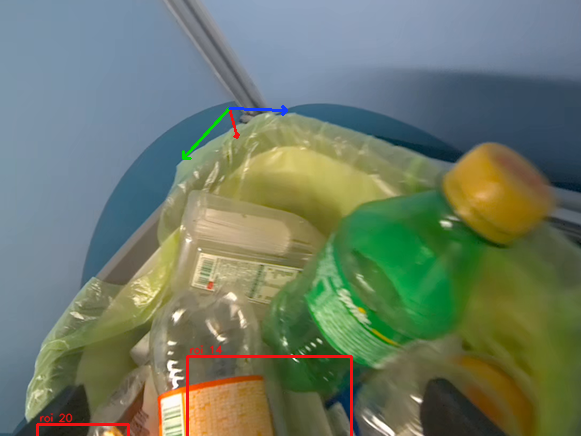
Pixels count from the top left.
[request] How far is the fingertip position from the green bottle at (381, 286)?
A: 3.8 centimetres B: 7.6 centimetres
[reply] B
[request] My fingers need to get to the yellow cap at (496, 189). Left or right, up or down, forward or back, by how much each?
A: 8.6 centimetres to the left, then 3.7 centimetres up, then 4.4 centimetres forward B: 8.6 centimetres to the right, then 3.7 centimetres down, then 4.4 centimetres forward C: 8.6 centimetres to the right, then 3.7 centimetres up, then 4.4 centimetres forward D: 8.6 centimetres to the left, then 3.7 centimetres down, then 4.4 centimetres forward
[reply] C
